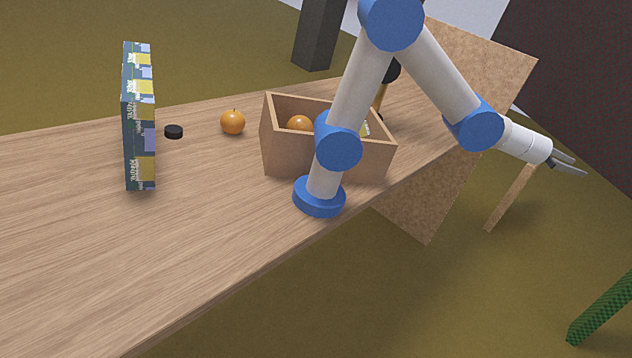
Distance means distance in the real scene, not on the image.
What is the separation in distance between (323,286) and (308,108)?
0.963 m

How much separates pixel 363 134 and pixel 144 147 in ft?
1.655

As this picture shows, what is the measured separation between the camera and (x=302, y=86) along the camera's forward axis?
1.346m

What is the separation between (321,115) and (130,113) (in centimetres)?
34.5

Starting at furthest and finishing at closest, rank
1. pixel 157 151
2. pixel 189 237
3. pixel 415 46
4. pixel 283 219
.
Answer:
pixel 157 151 > pixel 283 219 > pixel 189 237 > pixel 415 46

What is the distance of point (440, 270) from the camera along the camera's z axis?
6.351 ft

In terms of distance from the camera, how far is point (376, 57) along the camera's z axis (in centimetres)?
59.9

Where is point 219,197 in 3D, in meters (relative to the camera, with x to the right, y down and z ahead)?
(-0.197, 0.037, 0.749)

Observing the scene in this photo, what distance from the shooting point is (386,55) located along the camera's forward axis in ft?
1.975

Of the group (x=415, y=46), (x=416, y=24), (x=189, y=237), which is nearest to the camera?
(x=416, y=24)

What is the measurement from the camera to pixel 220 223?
69.1 centimetres

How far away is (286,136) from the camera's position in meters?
0.795

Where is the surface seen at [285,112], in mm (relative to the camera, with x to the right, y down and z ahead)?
(-82, -176, 967)

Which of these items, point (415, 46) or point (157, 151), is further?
point (157, 151)

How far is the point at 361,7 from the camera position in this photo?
1.935 feet

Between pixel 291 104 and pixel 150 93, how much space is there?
39.2cm

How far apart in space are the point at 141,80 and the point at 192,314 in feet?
1.389

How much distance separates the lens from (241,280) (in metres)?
0.603

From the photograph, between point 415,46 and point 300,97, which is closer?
point 415,46

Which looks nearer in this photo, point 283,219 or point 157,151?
point 283,219

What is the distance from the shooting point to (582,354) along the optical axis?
5.613 ft

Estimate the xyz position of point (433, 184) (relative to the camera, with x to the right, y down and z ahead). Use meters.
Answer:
(0.615, 0.029, 1.920)

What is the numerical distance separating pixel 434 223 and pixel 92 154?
5.497ft
